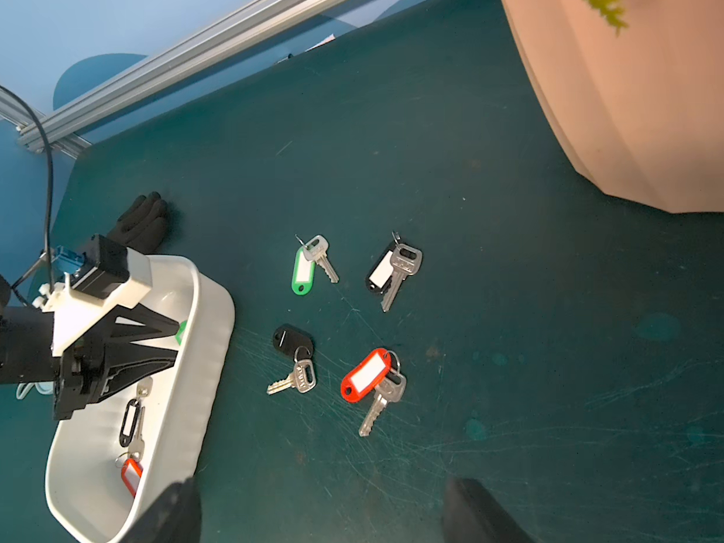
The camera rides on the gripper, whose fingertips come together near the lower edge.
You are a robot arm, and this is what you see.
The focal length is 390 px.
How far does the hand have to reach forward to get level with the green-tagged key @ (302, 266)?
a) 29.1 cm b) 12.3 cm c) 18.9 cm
a)
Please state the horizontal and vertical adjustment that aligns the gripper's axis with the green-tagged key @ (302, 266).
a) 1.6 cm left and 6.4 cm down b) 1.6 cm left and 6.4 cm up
a)
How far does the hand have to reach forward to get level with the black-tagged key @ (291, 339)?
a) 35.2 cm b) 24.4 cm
b)
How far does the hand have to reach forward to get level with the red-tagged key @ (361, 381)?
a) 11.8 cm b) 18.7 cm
b)
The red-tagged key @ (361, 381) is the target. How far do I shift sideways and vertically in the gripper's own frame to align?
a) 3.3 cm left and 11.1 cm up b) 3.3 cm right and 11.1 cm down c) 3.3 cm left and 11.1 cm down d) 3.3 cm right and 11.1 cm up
b)
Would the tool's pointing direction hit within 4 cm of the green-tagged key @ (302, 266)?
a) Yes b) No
b)
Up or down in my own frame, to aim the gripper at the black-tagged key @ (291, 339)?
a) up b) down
b)
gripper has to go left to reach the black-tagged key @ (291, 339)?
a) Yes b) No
a)
